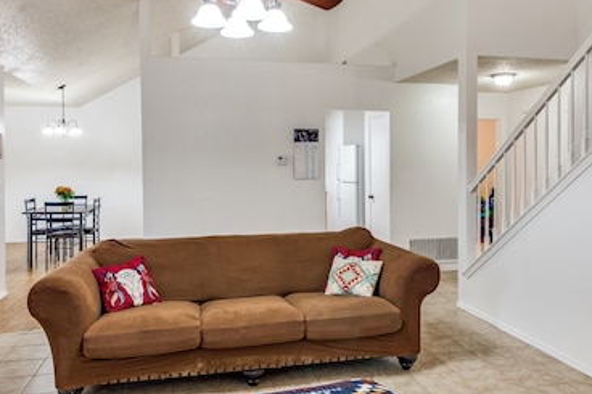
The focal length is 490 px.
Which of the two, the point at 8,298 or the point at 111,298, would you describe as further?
the point at 8,298

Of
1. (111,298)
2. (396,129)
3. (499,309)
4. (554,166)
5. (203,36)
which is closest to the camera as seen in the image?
(111,298)

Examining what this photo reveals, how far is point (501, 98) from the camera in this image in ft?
23.3

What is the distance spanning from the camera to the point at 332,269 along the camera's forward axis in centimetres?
367

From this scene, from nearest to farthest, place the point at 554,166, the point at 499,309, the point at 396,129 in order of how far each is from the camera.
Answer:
the point at 499,309
the point at 554,166
the point at 396,129

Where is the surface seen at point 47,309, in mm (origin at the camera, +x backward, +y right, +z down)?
(-2765, -1375, 619)

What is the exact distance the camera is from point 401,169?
5998mm

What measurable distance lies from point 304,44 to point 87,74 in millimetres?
3326

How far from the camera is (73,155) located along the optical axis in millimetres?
8839

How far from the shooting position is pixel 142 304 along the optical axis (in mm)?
3286

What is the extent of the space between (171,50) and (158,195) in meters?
2.84

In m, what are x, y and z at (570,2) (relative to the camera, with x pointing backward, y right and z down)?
(-4.59, 2.60, -1.85)

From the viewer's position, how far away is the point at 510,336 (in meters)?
3.91

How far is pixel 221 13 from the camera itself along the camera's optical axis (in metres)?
2.78

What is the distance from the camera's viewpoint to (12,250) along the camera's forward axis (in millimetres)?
7930

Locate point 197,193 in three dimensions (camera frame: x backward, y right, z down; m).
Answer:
(-5.51, -1.10, -0.04)

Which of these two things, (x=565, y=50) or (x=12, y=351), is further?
(x=565, y=50)

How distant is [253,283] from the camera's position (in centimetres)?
365

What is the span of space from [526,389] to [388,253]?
1214 millimetres

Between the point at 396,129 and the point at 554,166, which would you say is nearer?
the point at 554,166

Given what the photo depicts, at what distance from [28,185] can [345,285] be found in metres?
7.35

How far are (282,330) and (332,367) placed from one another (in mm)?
555

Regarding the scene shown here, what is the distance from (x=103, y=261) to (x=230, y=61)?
283 cm
